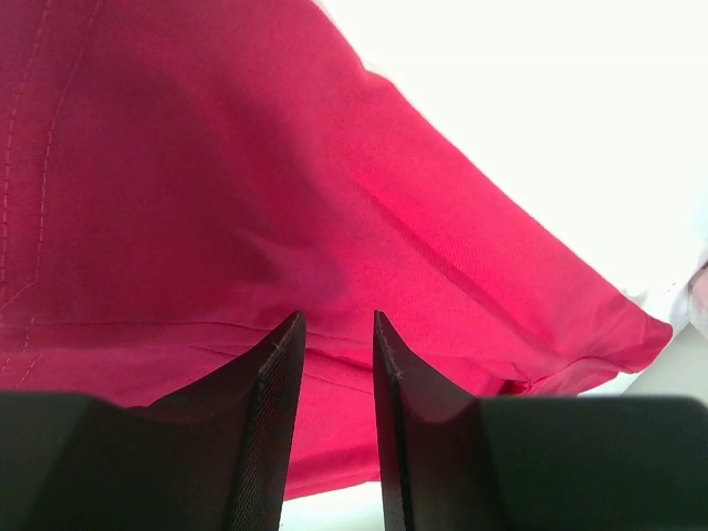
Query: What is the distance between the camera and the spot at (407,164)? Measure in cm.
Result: 16.4cm
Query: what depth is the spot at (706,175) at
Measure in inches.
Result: 14.2in
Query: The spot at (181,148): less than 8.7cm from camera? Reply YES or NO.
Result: NO
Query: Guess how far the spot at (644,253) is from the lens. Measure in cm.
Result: 38.9cm
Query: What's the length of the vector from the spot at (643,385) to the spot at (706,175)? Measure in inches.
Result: 22.1in
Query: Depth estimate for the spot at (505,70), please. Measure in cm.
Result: 16.9cm
